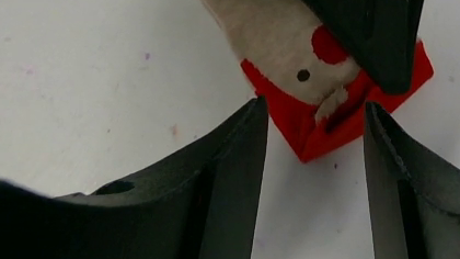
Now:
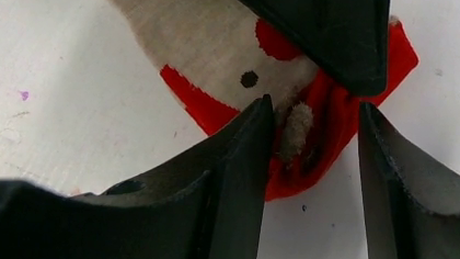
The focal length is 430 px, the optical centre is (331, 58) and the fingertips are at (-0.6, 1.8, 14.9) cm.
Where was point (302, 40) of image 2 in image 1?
[353, 46]
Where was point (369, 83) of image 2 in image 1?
[397, 84]
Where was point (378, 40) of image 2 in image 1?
[408, 51]
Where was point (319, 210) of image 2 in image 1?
[347, 168]
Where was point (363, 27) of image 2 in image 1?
[397, 41]
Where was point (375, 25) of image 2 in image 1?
[406, 40]
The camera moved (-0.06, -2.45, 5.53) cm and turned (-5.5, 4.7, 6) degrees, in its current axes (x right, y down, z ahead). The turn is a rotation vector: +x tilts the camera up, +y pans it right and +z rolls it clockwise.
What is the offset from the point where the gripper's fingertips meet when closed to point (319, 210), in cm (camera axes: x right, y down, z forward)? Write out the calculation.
In image 1: (347, 168)
Lens distortion: small
With the camera's turn undone = (347, 168) rotated by (5.5, -4.7, -6) degrees = (321, 125)
Disparity in y = 125 − 210 = -85 px
Pixels from centre = 125 − 58 = 67 px
Depth = (focal length × move down − pixels from centre × move ahead) ÷ disparity = (430 × (-2.45) − 67 × 5.53) ÷ (-85) = (-1053.5 − 370.51) ÷ (-85) = -1424.01 ÷ (-85) = 16.8 cm
Right of the camera = (x − centre x) × depth ÷ focal length = (319 − 331) × 16.8 ÷ 430 = -0.5 cm
Down from the camera = (y − centre y) × depth ÷ focal length = (210 − 58) × 16.8 ÷ 430 = 5.9 cm
Offset = (right, down, depth) − fingertips = (-0.5, 5.9, 16.8) − (-0.6, 1.8, 14.9) = (0.1, 4.1, 1.9) cm
Between the fingers? no
